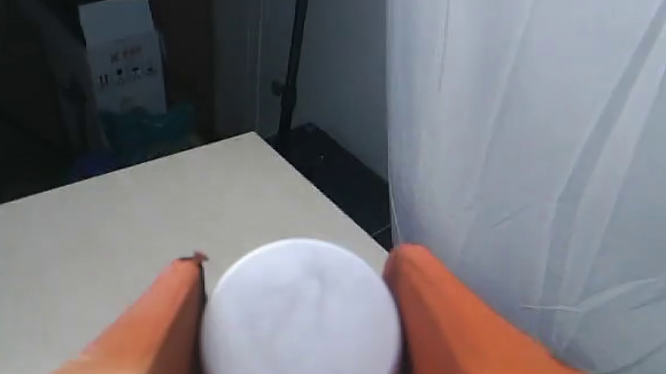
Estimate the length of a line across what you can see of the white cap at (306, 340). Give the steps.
Actual size ≈ 3.5 cm
Edge pixels: (201, 340), (400, 340)
Size in the image = 400 - 201 = 199 px
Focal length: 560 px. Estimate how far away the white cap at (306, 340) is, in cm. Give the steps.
Distance = focal length * actual size / size in the image = 560 * 3.5 / 199 = 9.8 cm
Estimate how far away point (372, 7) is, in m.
1.176
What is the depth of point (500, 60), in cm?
63.5
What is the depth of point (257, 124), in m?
1.835
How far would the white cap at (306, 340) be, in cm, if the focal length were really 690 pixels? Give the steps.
Distance = focal length * actual size / size in the image = 690 * 3.5 / 199 = 12.1 cm
